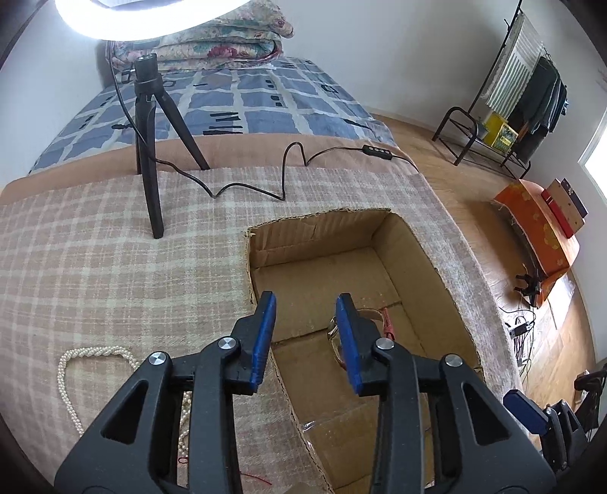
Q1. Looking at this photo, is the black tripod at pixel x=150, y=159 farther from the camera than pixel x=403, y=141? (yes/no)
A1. No.

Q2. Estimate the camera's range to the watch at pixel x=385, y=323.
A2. Roughly 23 centimetres.

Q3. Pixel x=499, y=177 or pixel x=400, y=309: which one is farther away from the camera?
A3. The more distant is pixel x=499, y=177.

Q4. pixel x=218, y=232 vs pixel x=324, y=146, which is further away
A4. Pixel x=324, y=146 sits farther back.

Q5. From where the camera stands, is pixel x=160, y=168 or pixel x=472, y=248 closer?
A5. Pixel x=160, y=168, by the look of it.

